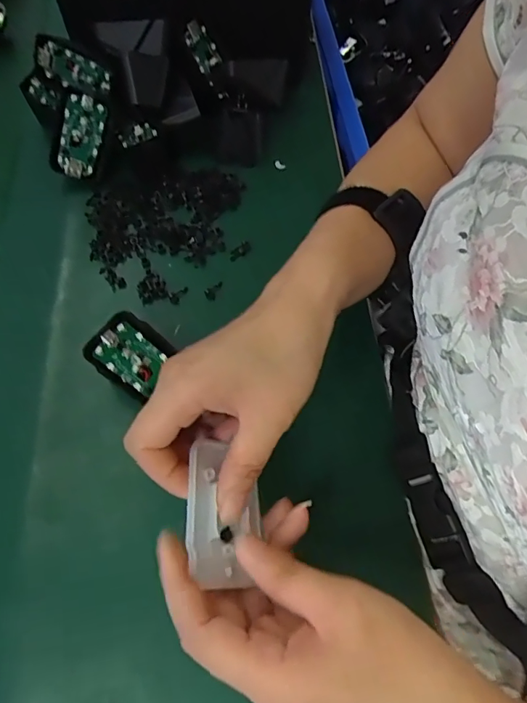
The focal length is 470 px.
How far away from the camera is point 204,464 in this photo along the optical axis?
0.241 meters

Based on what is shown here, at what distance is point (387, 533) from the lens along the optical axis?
1.011ft

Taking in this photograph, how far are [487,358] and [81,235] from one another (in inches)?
13.21

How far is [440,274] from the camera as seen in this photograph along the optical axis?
0.212m

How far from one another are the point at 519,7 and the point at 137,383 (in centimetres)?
28.4

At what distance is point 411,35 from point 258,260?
1.761 feet

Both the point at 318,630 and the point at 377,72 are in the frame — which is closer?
the point at 318,630

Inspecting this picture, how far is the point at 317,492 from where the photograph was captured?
12.73 inches

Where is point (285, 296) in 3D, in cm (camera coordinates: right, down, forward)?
(1.1, -2.8, 24.0)

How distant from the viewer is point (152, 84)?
1.312 feet

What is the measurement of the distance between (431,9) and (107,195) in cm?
62.3

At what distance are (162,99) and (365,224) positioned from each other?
0.239m

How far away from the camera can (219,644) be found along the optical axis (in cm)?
18.8

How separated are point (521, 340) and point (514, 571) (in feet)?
0.499

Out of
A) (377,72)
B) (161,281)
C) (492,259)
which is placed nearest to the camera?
(492,259)

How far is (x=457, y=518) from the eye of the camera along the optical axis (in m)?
0.271

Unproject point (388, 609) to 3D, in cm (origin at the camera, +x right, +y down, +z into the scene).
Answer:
(5.2, 10.6, 19.5)

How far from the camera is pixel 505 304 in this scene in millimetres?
168

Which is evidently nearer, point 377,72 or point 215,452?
point 215,452

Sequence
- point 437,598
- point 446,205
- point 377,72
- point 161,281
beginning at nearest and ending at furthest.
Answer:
1. point 446,205
2. point 437,598
3. point 161,281
4. point 377,72

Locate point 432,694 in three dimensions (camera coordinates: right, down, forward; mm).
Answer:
(63, 128, 176)

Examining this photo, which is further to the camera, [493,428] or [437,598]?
[437,598]

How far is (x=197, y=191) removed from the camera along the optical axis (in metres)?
0.411
